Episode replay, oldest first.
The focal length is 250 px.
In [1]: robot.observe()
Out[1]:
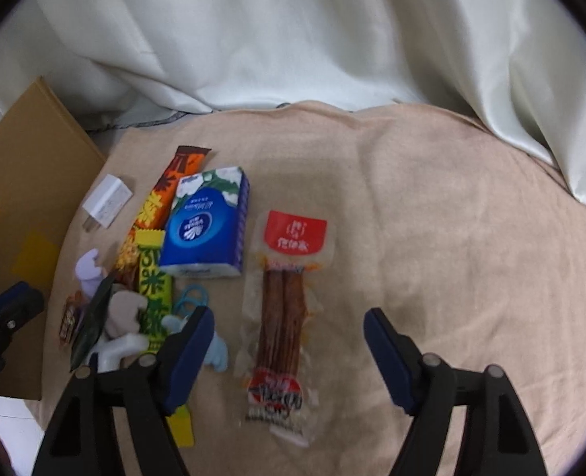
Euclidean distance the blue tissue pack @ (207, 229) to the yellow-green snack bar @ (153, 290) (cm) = 4.9
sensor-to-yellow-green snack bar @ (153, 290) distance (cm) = 12.5
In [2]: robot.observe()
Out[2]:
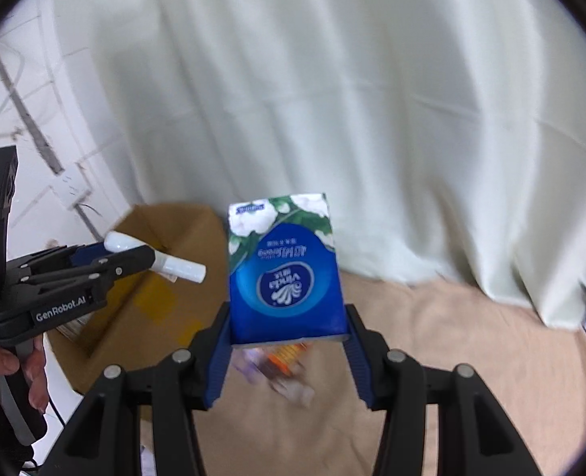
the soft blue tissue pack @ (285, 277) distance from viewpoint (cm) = 11.0
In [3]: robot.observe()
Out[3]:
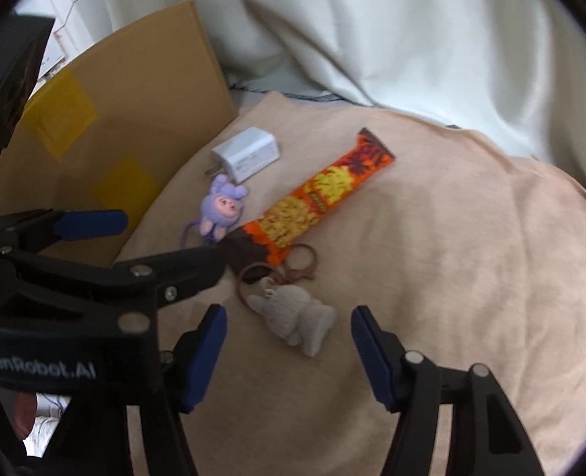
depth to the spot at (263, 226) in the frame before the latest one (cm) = 12.4
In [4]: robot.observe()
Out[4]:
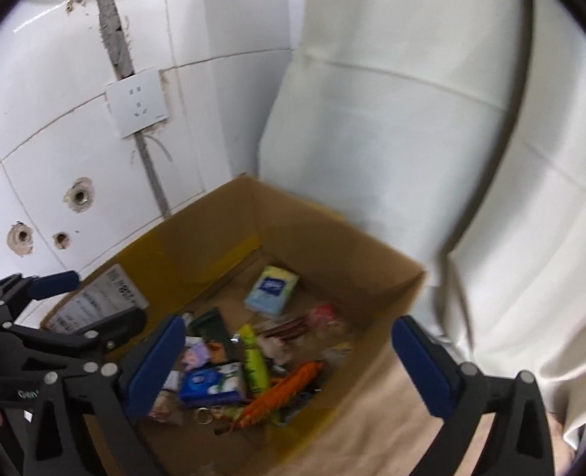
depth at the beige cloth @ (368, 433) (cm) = 20.0
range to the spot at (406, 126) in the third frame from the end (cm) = 23.6
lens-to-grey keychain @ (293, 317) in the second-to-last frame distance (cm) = 11.7
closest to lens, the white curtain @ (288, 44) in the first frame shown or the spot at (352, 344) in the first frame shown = spot at (352, 344) in the first frame shown
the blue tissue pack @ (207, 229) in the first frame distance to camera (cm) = 12.7
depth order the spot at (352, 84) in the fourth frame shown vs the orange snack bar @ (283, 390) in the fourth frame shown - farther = orange snack bar @ (283, 390) in the fourth frame shown
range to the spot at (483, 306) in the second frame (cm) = 28.1
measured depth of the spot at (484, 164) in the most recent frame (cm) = 14.2
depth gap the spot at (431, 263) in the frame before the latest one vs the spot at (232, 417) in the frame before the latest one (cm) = 2.4
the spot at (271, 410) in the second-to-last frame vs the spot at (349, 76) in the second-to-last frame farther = spot at (349, 76) in the second-to-last frame
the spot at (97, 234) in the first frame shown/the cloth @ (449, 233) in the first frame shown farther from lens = spot at (97, 234) in the first frame shown
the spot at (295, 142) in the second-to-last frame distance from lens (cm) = 20.7
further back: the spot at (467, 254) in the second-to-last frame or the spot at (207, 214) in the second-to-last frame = spot at (207, 214) in the second-to-last frame
